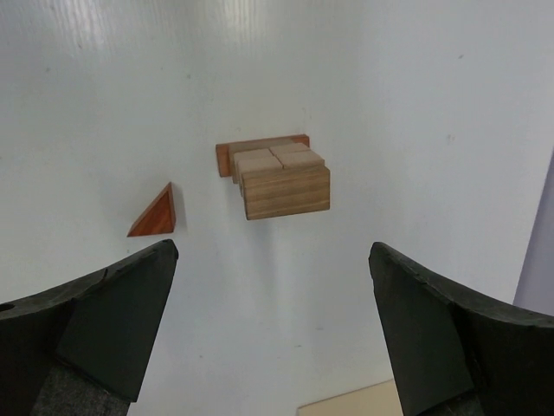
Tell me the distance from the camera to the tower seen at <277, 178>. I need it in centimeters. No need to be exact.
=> 23
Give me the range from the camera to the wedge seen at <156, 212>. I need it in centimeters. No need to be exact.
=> 31
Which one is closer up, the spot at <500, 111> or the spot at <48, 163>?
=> spot at <48, 163>
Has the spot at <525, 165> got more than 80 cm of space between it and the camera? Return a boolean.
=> false
